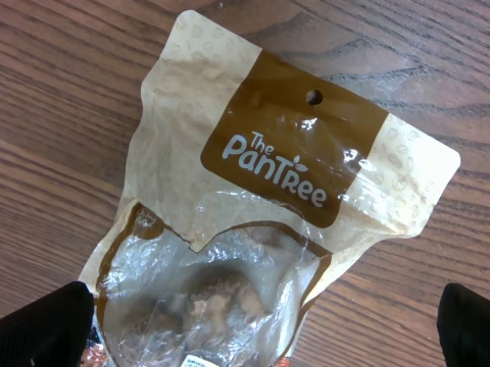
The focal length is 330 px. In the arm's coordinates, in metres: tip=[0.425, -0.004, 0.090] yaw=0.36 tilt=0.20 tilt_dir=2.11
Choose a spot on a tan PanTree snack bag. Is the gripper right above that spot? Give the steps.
Tan PanTree snack bag: at (282, 176)
Going straight down, the gripper lands at: (264, 219)
Offset right in the image ≈ 0.008 m
Offset up in the image ≈ 0.021 m
Image right, in the arm's axes = (cos(yaw), sin(yaw)) = (cos(0.36), sin(0.36)) = (0.936, 0.352)
Image up, in the arm's axes = (-sin(yaw), cos(yaw)) = (-0.352, 0.936)
Move = offset right × image right + offset up × image up = 0.008 × (0.936, 0.352) + 0.021 × (-0.352, 0.936) = (0.000, 0.022) m
New position = tip + move = (0.425, -0.004) + (0.000, 0.022) = (0.425, 0.018) m
Length of the move = √(0.000² + 0.022²) = 0.022 m
Lined up (within 0.02 m)? 0.022 ≥ 0.02, so no
